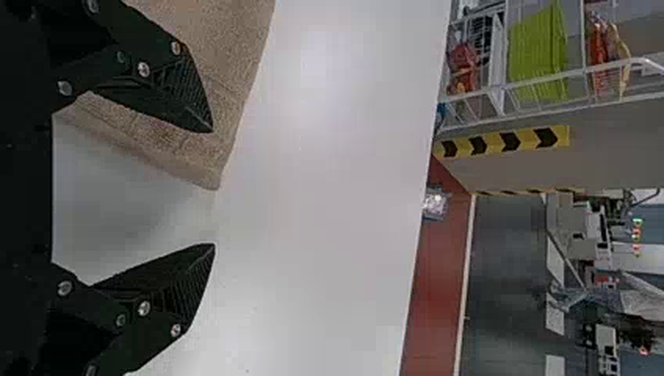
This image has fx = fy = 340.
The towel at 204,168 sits 22 cm from the camera.
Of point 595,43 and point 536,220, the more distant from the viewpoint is point 536,220.
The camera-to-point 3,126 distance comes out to 10 cm.
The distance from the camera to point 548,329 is 540 cm.
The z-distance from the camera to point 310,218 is 30 cm.
